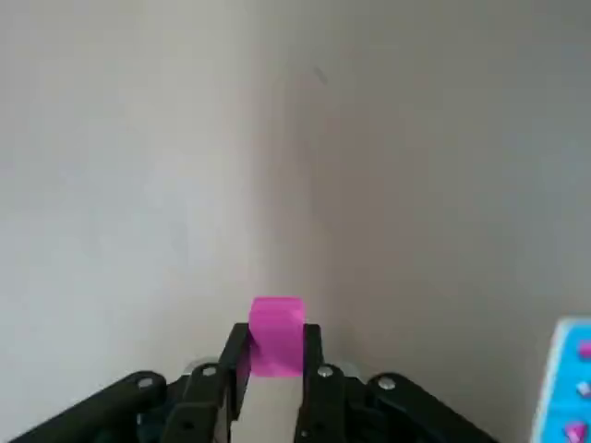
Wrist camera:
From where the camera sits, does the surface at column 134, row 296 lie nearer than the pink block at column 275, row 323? No
